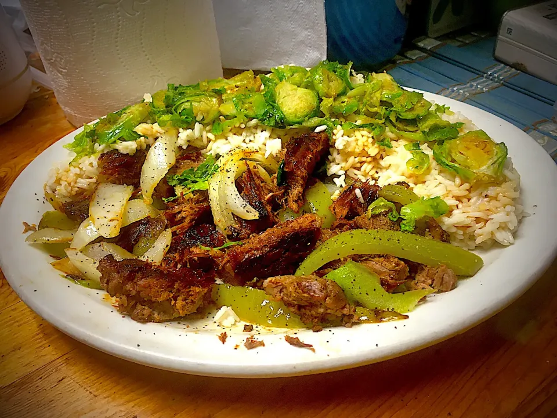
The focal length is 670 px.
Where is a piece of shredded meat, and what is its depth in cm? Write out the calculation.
Location: (154, 288)
Opposite edges: (100, 279), (208, 298)
Apparent span = √((208 - 100)² + (298 - 279)²) = 110 px
Actual span ≈ 5.6 cm
Depth = focal length × actual span / apparent span = 670 × 5.6 / 110 = 34.1 cm
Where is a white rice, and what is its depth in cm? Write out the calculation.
Location: (345, 164)
Opposite edges: (56, 168), (519, 195)
Apparent span = √((519 - 56)² + (195 - 168)²) = 464 px
Actual span ≈ 28.3 cm
Depth = focal length × actual span / apparent span = 670 × 28.3 / 464 = 40.9 cm
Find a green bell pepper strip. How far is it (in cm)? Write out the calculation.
Location: (393, 248)
Opposite edges: (316, 248), (480, 257)
Apparent span = √((480 - 316)² + (257 - 248)²) = 164 px
Actual span ≈ 8.7 cm
Depth = focal length × actual span / apparent span = 670 × 8.7 / 164 = 35.5 cm
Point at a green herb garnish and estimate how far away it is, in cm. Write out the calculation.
Location: (195, 176)
Opposite edges: (165, 200), (217, 165)
Apparent span = √((217 - 165)² + (200 - 165)²) = 63 px
Actual span ≈ 3.9 cm
Depth = focal length × actual span / apparent span = 670 × 3.9 / 63 = 41.5 cm
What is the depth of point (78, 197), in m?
0.427
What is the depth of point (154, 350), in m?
0.313
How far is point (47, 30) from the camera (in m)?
0.470
